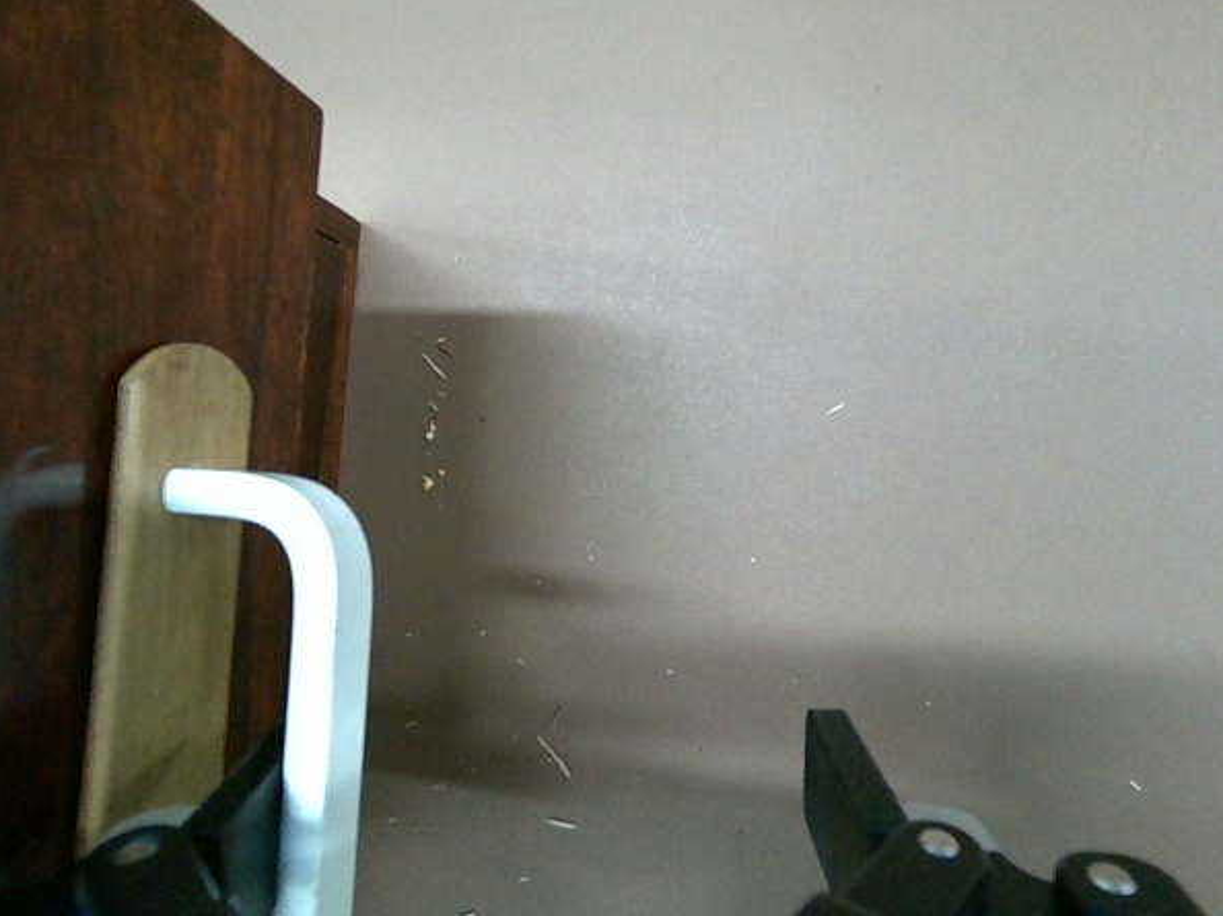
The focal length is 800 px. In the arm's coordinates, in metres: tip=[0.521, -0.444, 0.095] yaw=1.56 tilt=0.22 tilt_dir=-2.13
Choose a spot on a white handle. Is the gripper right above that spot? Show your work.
White handle: at (316, 525)
Going straight down, the gripper lands at: (656, 621)
Gap right in the picture: about -0.029 m
Gap up in the picture: about 0.047 m
Picture right, in the arm's axes = (cos(yaw), sin(yaw)) = (cos(1.56), sin(1.56)) = (0.011, 1.000)
Picture up, in the arm's axes = (-sin(yaw), cos(yaw)) = (-1.000, 0.011)
Move = gap right * picture right + gap up * picture up = -0.029 * (0.011, 1.000) + 0.047 * (-1.000, 0.011) = (-0.047, -0.028) m
New position = tip + move = (0.521, -0.444) + (-0.047, -0.028) = (0.474, -0.472) m
Length of the move = sqrt((-0.047)^2 + (-0.028)^2) = 0.055 m
Lined up (within 0.02 m)? 0.055 >= 0.02, so no
